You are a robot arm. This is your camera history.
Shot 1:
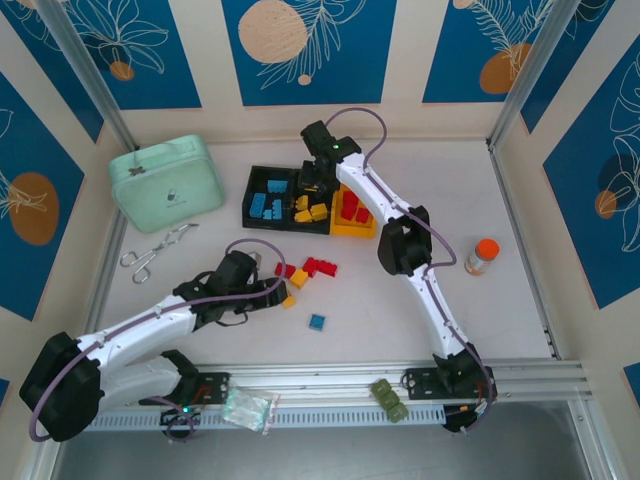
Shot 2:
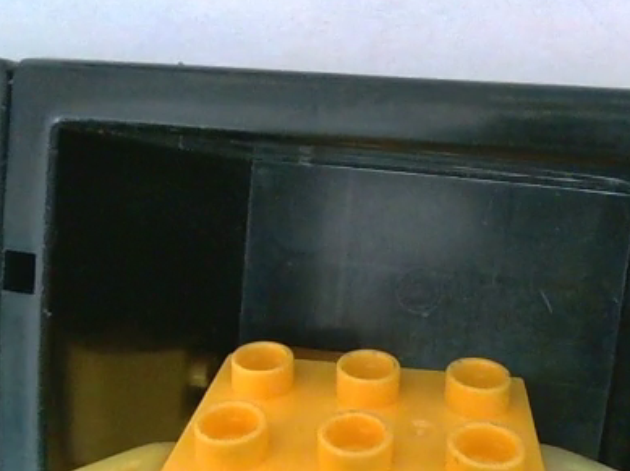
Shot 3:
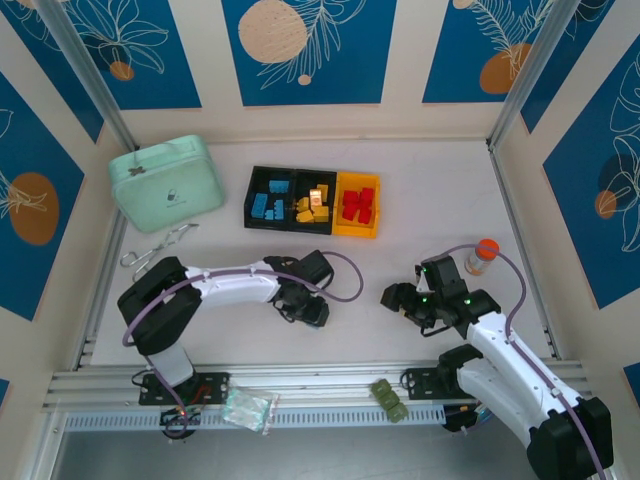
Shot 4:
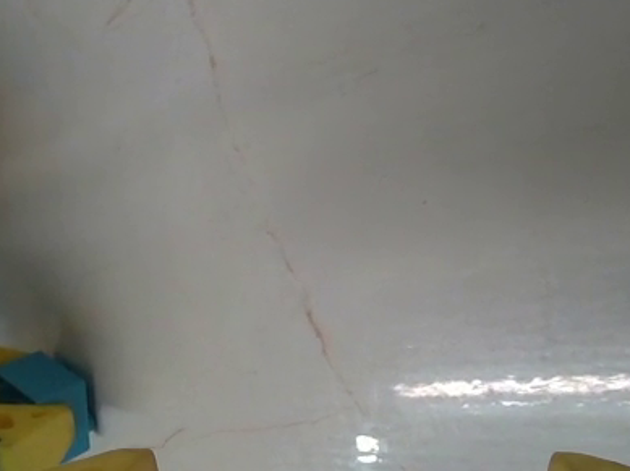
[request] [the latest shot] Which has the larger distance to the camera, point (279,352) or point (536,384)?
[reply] Point (279,352)
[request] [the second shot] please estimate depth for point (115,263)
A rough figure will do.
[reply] 5 in
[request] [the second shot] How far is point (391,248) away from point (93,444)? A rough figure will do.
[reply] 3 in
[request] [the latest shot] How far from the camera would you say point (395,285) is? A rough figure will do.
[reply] 6 in
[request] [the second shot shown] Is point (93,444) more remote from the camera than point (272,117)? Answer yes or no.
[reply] Yes
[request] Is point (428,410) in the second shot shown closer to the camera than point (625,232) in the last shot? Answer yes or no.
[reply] Yes
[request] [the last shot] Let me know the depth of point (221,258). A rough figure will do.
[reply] 7 in
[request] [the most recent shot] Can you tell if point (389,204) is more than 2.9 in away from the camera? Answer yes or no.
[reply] Yes
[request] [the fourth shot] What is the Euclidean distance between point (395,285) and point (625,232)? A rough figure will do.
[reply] 2 in
